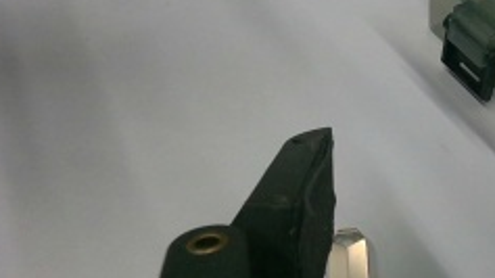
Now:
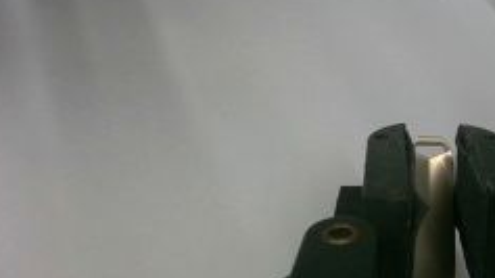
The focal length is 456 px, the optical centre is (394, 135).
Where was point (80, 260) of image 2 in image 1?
out of view
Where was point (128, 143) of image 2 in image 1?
[89, 231]
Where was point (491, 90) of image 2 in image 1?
[423, 165]
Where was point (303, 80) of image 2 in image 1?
[256, 164]
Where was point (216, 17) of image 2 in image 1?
[175, 110]
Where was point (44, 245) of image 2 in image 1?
out of view
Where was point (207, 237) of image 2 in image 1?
out of view
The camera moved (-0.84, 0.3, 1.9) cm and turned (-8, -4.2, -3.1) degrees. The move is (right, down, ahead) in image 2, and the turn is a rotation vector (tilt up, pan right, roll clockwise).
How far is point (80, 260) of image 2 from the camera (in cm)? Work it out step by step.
In image 1: out of view, so can't triangulate
Depth ≈ 12.4 cm
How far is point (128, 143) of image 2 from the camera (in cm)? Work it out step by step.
In image 1: (89, 231)
Lens distortion: small
Corrected for the turn = (89, 231) rotated by (8, 4.2, 3.1) degrees = (137, 149)
Disparity in x = 137 - 128 = 9 px, too small to triangulate
Depth ≈ 14.1 cm
